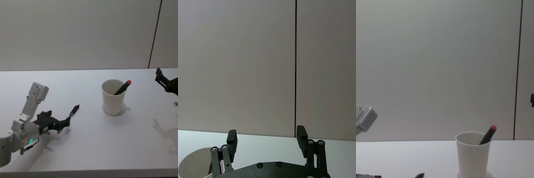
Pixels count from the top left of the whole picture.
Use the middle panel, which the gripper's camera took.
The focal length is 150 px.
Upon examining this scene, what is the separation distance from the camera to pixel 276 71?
46.2cm

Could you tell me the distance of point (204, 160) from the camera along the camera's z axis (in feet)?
1.07

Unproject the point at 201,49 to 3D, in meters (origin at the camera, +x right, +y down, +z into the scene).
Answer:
(-0.219, -0.133, 0.479)

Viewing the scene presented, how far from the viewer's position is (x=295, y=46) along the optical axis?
42.9cm

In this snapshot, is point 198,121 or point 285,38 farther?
point 198,121

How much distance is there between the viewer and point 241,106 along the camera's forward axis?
0.53 metres

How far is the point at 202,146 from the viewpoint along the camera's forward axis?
1.650ft

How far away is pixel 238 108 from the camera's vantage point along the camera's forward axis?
53.0cm

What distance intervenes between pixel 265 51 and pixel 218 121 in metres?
0.33

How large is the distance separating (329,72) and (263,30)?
23.0cm

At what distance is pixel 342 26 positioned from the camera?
389 millimetres

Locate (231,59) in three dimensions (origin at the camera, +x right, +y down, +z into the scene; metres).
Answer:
(-0.116, -0.096, 0.474)

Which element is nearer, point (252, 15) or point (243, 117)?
point (252, 15)

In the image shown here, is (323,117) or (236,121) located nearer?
(323,117)

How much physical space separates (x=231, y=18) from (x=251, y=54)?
0.391 ft

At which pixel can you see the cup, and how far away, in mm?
[194, 163], 315 mm

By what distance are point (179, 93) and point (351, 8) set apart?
2.037 ft

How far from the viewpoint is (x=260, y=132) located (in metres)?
0.55
